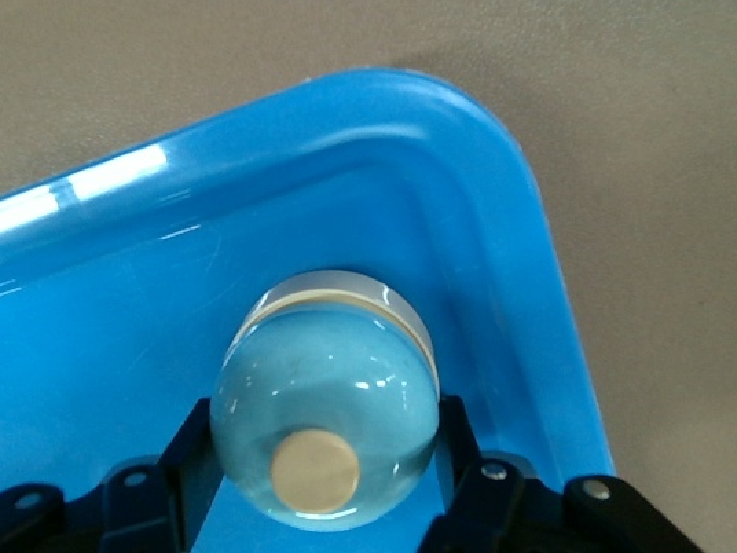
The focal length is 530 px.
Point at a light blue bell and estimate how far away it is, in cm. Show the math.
Position in the image: (325, 423)
Endpoints: (212, 400), (439, 400)
Size in pixels = 439 - 212 = 227 px
Real size ≈ 5.6 cm
Distance = focal length * real size / size in pixels = 530 * 5.6 / 227 = 13.1 cm
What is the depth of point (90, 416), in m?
0.167
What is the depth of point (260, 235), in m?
0.149
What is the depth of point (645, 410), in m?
0.159
